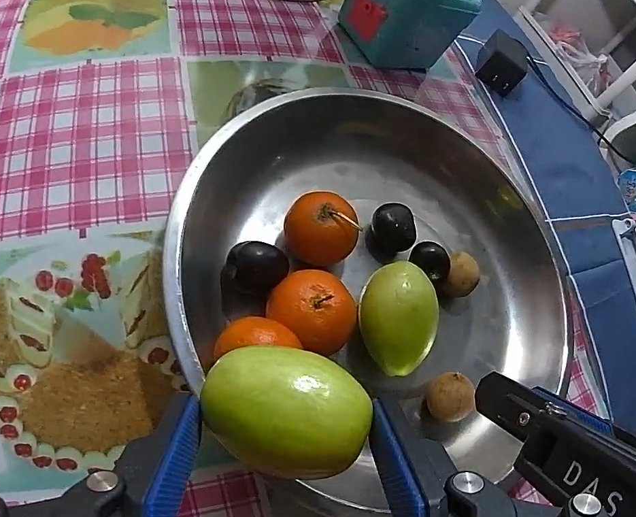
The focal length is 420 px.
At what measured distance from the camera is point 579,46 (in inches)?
18.55

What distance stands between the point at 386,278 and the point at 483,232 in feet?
0.352

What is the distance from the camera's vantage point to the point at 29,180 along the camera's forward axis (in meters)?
0.177

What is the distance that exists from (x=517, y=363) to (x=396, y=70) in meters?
0.236

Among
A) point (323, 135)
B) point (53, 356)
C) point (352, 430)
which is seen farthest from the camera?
point (323, 135)

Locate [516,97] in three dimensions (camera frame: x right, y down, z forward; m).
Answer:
(0.202, -0.164, 0.366)

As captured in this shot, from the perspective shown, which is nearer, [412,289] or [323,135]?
[412,289]

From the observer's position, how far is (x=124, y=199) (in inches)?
7.53

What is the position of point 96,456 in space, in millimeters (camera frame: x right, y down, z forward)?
(-92, 82, 142)

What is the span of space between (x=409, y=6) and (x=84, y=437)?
31.1 cm

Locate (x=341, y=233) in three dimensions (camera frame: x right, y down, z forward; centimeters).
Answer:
(1.1, -1.1, 19.0)

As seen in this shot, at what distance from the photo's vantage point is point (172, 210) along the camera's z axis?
0.542 ft

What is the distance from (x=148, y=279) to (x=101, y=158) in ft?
0.247

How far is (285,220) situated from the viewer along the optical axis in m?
0.197

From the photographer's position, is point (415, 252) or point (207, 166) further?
point (415, 252)

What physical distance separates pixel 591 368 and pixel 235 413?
0.283m

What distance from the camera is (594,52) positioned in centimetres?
48.6

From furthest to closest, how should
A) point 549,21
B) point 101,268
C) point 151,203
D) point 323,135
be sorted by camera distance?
point 549,21
point 323,135
point 151,203
point 101,268

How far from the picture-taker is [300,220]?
0.626ft

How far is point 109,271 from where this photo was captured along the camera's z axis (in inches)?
6.91

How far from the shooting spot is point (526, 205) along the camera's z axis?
0.246 m

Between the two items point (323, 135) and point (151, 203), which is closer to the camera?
point (151, 203)

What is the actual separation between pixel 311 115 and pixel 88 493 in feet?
0.684
